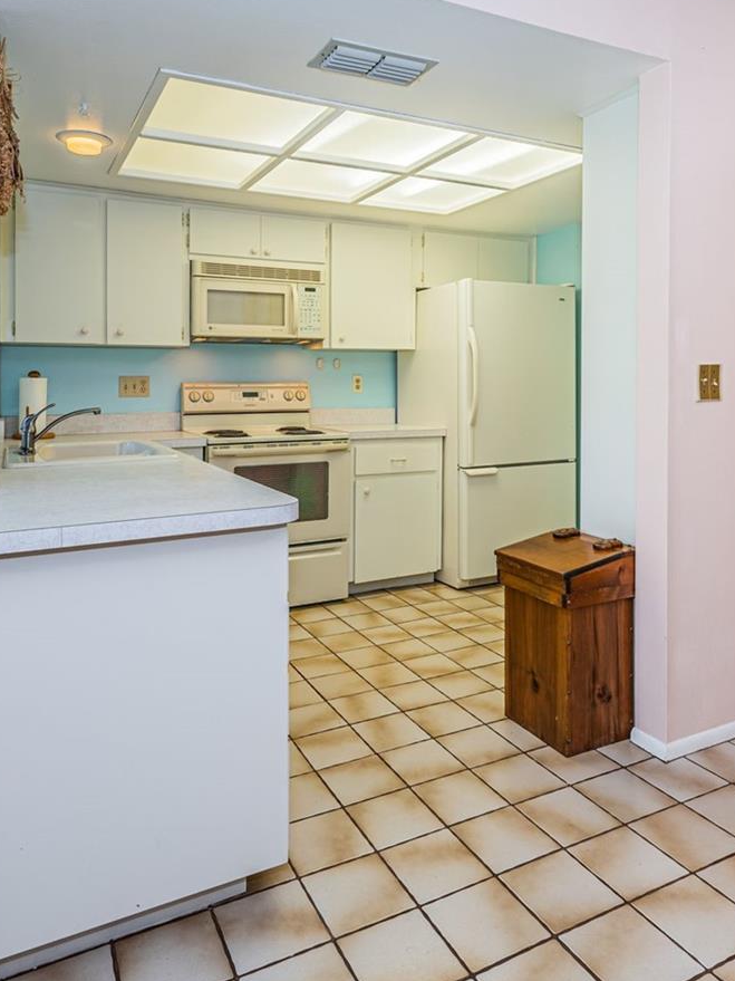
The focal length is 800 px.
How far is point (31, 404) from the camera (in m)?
3.764
